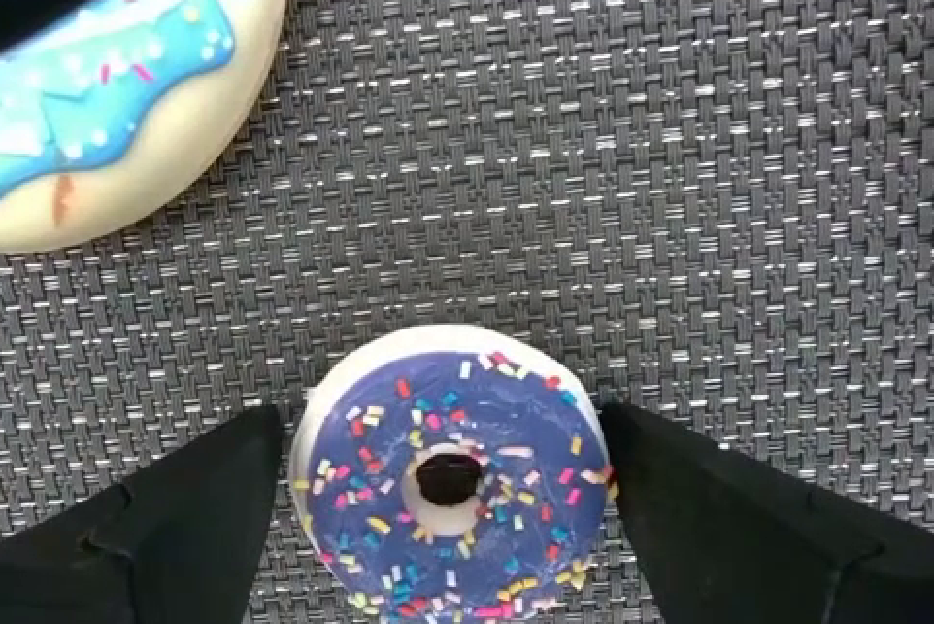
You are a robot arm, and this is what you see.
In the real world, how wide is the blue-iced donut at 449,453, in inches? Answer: 1.8 inches.
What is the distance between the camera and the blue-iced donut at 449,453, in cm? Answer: 9.2 centimeters.
